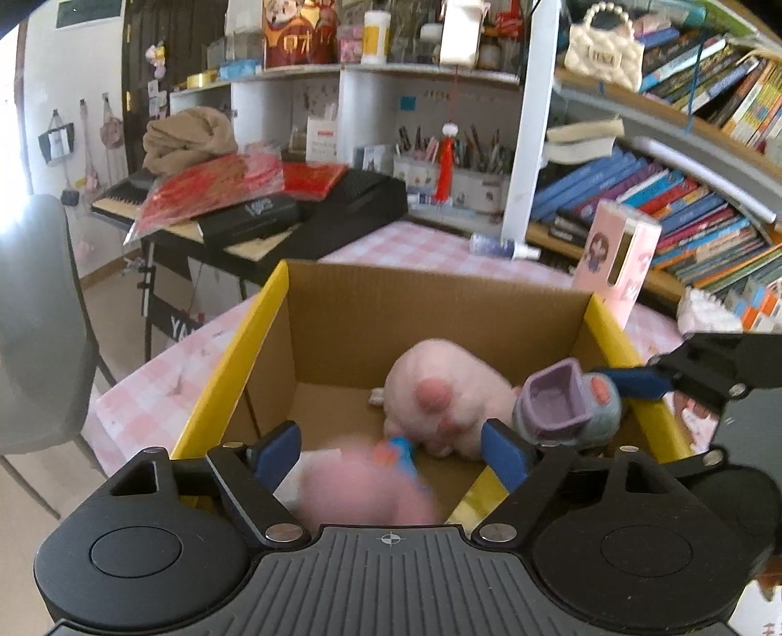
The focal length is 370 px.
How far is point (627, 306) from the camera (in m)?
0.35
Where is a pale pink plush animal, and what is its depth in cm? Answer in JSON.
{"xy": [441, 394], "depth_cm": 21.4}
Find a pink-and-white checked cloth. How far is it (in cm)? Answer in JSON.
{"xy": [147, 409], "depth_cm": 25.9}
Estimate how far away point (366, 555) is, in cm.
5.5
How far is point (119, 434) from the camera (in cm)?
23.5
